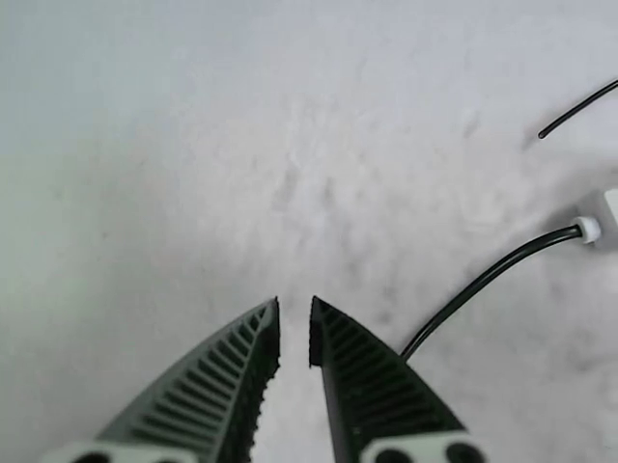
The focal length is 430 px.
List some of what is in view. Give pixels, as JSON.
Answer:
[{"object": "black wire", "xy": [484, 281]}]

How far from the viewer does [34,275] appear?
0.712 feet

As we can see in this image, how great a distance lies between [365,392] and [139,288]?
148 millimetres

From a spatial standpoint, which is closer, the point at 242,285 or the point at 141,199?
the point at 242,285

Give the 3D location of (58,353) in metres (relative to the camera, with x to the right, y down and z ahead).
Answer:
(-0.116, 0.055, 0.202)

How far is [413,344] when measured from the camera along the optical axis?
18.0cm

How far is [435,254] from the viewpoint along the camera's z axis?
0.20 metres

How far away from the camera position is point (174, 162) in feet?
0.75

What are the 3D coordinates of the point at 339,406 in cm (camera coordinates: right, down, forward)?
(0.6, 3.5, 8.9)

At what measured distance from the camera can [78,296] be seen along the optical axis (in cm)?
21.0

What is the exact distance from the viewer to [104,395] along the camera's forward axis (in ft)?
0.63

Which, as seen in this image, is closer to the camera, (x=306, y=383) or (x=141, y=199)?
(x=306, y=383)

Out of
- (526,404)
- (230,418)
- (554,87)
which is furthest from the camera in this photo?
(554,87)

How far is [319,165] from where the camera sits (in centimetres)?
21.7

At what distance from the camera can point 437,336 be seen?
0.601 ft

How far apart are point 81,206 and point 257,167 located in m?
0.09

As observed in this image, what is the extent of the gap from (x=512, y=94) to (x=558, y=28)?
0.05 meters

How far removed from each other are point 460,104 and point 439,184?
0.148 ft
